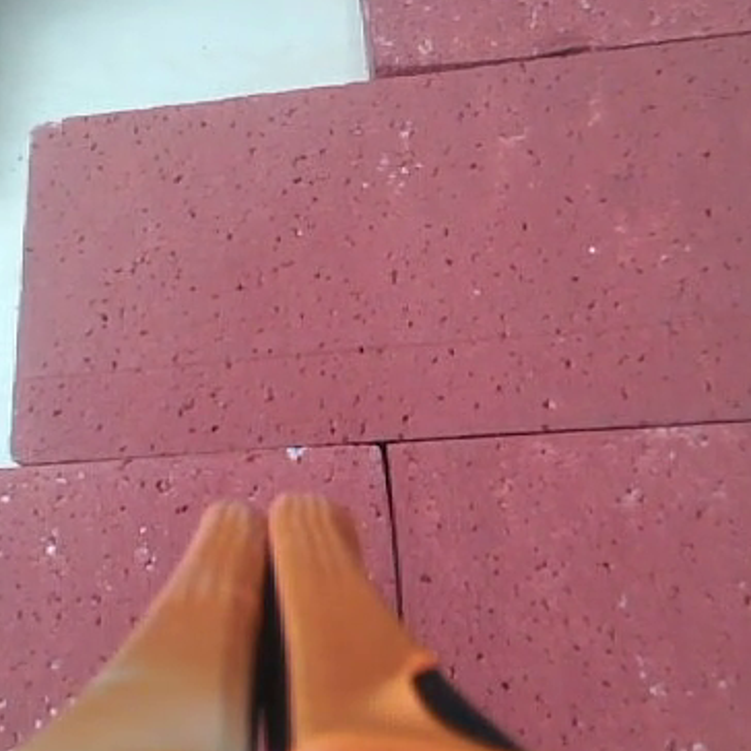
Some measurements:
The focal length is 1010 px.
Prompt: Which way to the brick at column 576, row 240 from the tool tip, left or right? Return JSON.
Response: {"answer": "right"}

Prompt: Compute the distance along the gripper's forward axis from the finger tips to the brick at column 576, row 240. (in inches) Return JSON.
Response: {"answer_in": 7}

